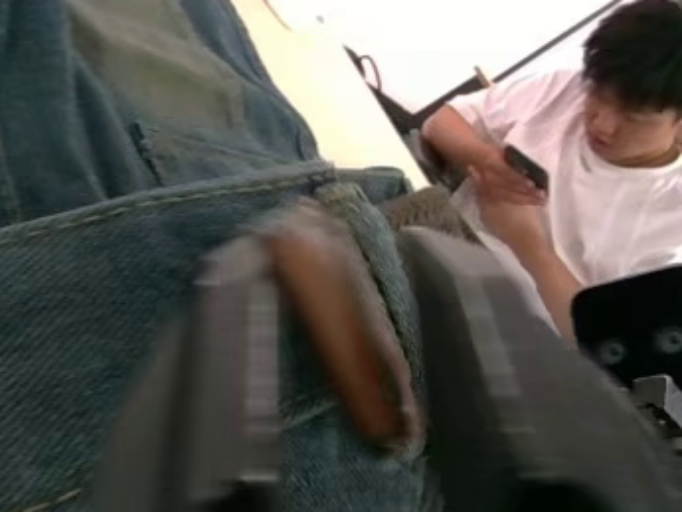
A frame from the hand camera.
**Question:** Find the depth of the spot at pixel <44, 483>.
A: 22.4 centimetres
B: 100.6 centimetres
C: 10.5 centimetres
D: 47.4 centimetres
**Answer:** C

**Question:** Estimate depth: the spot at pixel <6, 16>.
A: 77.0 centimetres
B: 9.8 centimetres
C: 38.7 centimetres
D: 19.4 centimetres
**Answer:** D

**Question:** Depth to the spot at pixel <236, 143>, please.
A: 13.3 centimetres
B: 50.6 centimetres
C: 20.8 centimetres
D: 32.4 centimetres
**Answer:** D

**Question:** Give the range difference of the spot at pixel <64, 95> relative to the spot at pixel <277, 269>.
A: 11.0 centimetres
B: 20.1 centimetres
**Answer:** A

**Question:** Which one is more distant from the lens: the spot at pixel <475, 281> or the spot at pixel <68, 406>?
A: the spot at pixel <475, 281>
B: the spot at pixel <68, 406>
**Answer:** B

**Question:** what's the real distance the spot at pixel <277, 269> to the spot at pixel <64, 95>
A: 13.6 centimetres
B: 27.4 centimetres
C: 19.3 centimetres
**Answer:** A

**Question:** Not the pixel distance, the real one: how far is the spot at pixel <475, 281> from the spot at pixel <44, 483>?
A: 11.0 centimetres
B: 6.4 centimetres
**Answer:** B

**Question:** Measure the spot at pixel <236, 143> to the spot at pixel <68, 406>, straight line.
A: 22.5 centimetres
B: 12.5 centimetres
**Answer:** A

